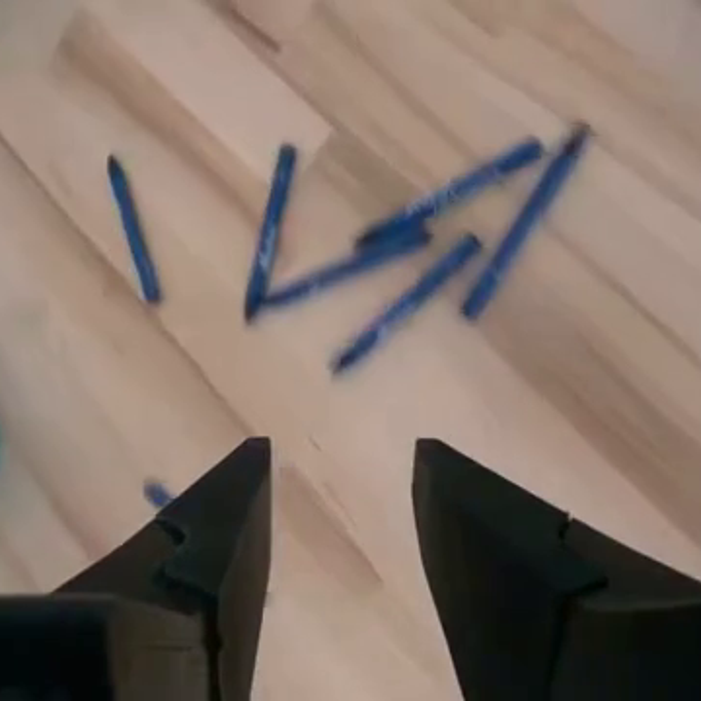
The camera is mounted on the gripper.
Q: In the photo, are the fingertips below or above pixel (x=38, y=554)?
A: In the photo, the fingertips are above pixel (x=38, y=554).
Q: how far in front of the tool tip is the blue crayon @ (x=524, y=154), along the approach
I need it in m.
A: 0.173 m forward.
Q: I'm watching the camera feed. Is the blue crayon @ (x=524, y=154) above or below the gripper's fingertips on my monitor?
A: In the picture, the blue crayon @ (x=524, y=154) is above the gripper's fingertips.
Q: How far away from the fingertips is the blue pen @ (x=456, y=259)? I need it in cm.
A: About 18.1 cm straight-line.
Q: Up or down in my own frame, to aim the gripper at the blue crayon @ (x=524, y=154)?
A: In the gripper frame, pointing straight at the blue crayon @ (x=524, y=154) requires the gripper to move up.
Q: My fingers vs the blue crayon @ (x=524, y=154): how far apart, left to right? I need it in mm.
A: 85 mm right to line up with the blue crayon @ (x=524, y=154).
